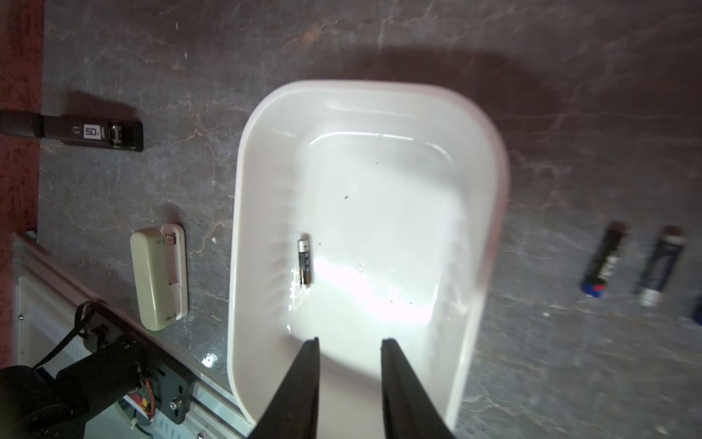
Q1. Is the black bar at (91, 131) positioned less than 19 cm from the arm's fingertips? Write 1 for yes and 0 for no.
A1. 0

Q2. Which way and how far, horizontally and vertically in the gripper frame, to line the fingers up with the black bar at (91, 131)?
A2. 27.2 cm left / 4.5 cm up

